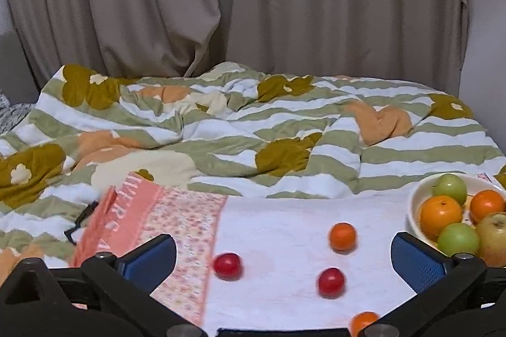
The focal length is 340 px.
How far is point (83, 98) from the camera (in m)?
1.005
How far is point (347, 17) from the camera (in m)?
1.368
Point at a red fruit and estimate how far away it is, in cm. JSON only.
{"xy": [331, 282], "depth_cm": 35.3}
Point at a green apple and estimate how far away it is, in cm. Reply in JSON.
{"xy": [449, 184], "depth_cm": 44.2}
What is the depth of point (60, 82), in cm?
99.9
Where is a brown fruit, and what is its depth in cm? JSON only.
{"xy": [499, 231], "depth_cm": 34.6}
